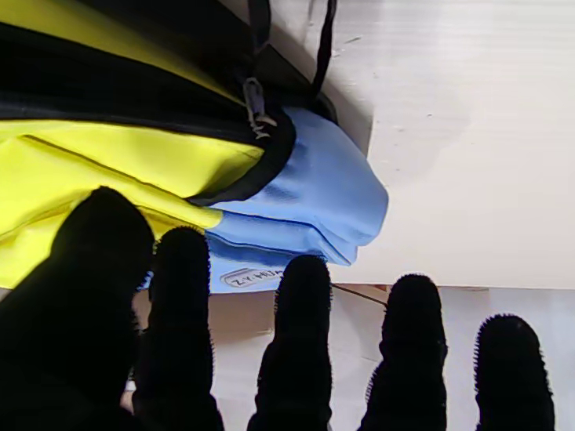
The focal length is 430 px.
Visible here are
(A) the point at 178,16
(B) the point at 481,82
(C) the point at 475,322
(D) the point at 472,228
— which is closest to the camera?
(A) the point at 178,16

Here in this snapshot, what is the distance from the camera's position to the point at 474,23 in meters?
0.170

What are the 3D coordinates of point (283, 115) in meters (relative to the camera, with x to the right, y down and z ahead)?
(-0.002, -0.039, 0.168)

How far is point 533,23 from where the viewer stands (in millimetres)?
168

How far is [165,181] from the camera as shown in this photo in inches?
6.83

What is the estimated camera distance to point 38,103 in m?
0.126

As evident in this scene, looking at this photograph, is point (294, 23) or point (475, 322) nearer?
point (294, 23)

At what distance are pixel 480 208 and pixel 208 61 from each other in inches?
10.44

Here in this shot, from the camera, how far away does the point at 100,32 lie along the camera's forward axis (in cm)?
14.1

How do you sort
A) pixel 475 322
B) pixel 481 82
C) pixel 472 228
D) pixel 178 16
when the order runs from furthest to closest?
pixel 475 322 > pixel 472 228 > pixel 481 82 > pixel 178 16

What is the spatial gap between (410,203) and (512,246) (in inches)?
6.42

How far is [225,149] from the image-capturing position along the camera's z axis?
16.4 centimetres

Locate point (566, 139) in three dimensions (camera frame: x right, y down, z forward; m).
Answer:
(0.161, -0.044, 0.243)

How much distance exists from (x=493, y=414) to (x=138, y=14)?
0.536ft

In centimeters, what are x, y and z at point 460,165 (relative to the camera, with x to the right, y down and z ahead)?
(11.4, -3.3, 28.2)

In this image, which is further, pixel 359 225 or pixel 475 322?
pixel 475 322

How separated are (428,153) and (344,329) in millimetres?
460

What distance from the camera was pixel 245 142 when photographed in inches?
6.40

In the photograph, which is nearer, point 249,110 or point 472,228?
point 249,110

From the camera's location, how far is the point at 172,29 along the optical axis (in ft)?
0.507

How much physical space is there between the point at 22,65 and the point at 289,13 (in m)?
0.097

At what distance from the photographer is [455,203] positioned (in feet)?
1.109

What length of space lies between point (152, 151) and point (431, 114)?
0.147 m
